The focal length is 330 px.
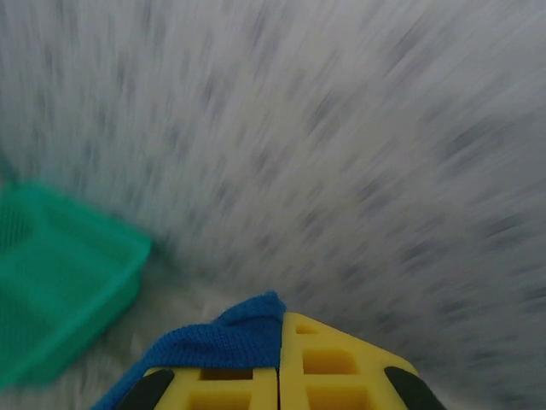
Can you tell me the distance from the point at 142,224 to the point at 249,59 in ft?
1.18

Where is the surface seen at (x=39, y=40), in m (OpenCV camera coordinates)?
(-0.276, -0.194, 0.388)

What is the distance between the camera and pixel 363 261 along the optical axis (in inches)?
15.10

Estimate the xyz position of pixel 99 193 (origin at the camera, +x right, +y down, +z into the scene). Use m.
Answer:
(-0.289, -0.020, 0.547)

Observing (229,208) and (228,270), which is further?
(228,270)

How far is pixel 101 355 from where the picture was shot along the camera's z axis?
49.4cm

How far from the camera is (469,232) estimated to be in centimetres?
30.2

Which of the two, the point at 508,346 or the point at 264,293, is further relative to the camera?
the point at 264,293

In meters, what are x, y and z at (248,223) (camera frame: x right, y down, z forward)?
(-0.033, 0.023, 0.430)

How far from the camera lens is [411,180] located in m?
0.30

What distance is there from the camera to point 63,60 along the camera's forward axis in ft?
1.28

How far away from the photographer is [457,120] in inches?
9.82

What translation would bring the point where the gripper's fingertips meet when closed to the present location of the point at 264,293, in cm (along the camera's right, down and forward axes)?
(-1.7, 10.1, 42.3)

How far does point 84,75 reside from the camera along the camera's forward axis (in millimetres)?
393

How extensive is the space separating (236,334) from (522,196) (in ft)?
0.92

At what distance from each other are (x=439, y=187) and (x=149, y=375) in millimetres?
285

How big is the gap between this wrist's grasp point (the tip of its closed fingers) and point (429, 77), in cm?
22.5

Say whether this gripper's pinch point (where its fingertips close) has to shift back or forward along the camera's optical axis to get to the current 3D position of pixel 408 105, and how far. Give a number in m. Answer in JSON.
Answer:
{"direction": "forward", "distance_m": 0.165}

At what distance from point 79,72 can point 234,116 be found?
0.21 m

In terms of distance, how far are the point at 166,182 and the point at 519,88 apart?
38.8cm

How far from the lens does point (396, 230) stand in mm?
337

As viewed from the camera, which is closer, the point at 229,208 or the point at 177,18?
the point at 177,18

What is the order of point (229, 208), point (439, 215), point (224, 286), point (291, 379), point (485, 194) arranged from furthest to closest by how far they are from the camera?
point (224, 286), point (229, 208), point (439, 215), point (485, 194), point (291, 379)

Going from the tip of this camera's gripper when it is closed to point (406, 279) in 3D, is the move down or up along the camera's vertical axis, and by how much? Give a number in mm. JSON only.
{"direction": "down", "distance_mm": 48}

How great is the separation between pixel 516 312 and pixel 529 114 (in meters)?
0.21

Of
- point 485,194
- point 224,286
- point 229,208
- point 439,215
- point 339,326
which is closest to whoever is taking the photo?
point 485,194

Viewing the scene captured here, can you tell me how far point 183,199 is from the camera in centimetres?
45.9
